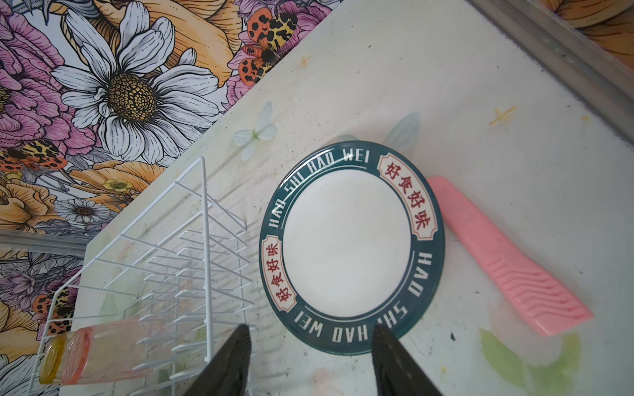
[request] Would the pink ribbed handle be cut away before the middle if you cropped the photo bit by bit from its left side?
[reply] no
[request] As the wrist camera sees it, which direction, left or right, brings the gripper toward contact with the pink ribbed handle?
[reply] right
